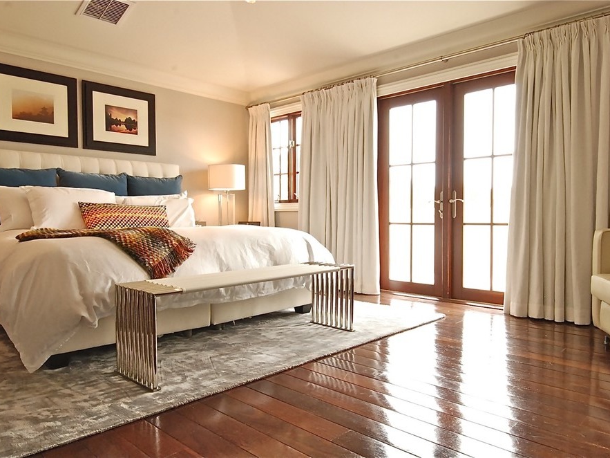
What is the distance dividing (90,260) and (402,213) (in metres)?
3.09

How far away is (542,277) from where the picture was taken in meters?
3.48

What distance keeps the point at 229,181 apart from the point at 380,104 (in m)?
1.90

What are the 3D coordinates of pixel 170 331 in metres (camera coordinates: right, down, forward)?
(-0.81, 0.62, 2.73)

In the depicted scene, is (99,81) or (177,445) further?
(99,81)

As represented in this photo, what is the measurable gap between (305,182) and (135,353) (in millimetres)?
3284

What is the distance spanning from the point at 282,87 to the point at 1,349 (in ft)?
13.3

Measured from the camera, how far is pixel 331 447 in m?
1.55

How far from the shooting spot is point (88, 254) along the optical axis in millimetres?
2379

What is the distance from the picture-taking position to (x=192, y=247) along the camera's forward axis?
2.83 metres

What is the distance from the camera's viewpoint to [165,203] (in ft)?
13.7

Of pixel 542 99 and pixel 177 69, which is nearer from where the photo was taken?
pixel 542 99

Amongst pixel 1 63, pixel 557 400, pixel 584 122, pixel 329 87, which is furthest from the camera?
pixel 329 87

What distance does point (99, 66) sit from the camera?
14.9 ft

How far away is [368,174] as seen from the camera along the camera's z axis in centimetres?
457

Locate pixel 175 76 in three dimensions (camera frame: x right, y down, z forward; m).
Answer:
(-1.46, -1.72, 5.09)

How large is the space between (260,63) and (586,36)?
307cm

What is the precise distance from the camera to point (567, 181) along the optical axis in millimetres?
3349

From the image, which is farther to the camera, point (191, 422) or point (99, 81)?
point (99, 81)

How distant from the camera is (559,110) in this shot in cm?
338

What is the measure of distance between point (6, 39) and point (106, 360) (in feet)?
10.4

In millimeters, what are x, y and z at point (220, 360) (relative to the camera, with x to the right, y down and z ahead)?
(-468, 720, 2486)

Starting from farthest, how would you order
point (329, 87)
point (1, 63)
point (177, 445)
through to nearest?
1. point (329, 87)
2. point (1, 63)
3. point (177, 445)
